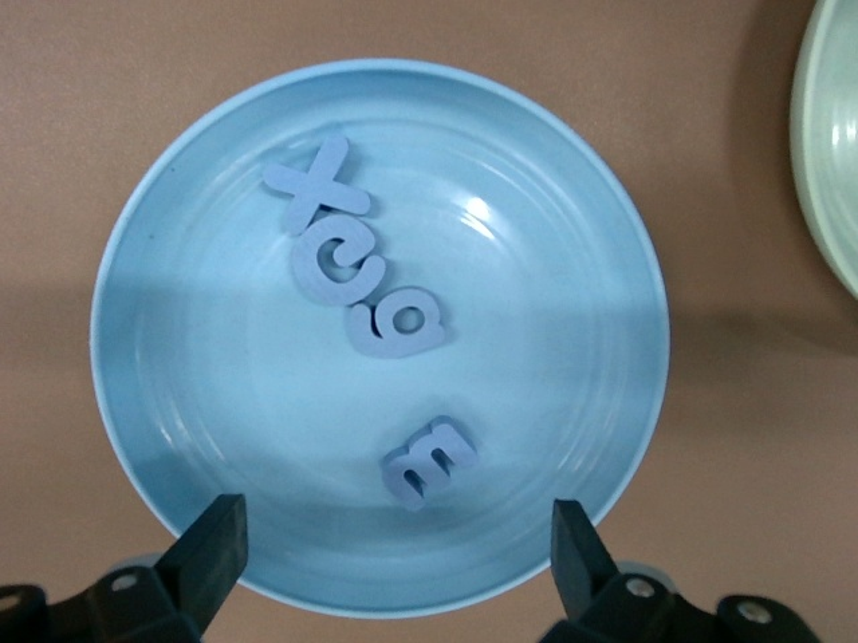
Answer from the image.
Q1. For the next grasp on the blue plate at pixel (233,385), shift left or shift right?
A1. Left, judging by the image.

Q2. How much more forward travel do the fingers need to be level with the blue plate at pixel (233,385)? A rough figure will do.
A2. I'd say 0.04 metres.

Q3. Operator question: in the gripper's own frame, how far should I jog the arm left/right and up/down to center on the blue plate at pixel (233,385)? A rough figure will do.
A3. Move the gripper 0.07 metres left and 0.04 metres up.

